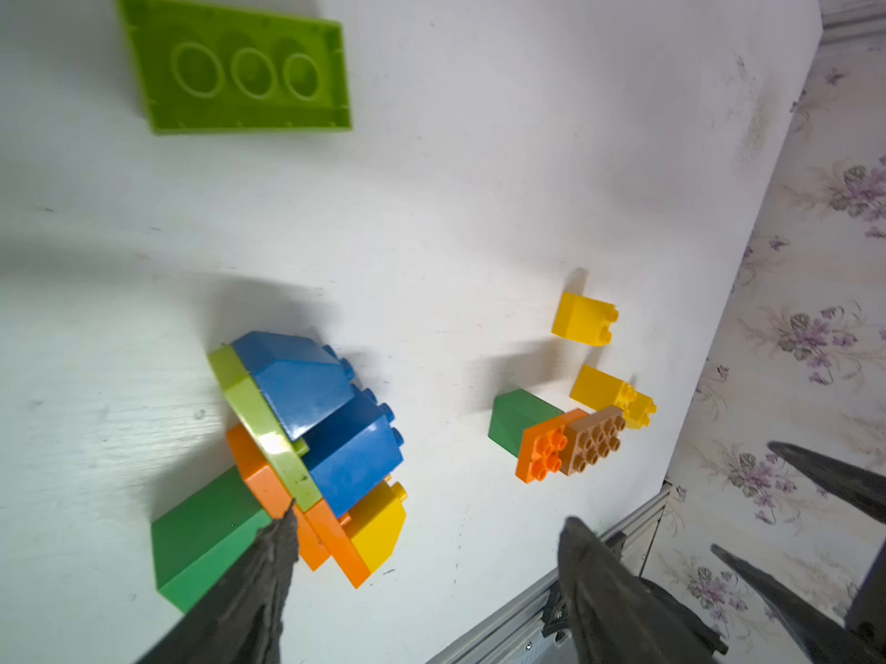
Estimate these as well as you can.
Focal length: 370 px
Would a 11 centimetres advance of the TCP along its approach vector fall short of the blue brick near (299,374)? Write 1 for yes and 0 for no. 0
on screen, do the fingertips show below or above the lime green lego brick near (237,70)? below
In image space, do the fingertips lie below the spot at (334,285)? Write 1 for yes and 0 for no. 1
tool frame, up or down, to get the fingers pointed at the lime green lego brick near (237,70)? up
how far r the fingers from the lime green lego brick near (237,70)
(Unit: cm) 14.2
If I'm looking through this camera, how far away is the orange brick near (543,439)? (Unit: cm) 23.2
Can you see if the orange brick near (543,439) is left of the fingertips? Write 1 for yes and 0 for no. 0
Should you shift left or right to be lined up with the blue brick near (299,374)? left
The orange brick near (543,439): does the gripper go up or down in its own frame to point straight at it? down
